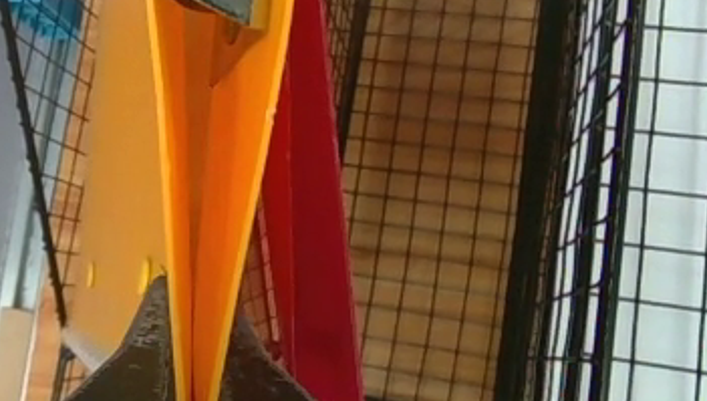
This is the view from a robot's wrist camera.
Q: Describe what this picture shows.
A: A close-up of orange and red folder-like items standing in a black wire mesh container, with dark gripper fingers at the bottom and a wooden surface visible through the mesh.
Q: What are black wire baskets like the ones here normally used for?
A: Holding or storing things
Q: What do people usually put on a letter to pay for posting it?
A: A postage stamp
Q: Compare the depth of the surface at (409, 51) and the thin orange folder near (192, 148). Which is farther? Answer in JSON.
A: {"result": "surface at (409, 51)"}
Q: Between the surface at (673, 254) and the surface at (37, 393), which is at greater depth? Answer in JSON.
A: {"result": "surface at (37, 393)"}
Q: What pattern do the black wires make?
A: A grid of small rectangles
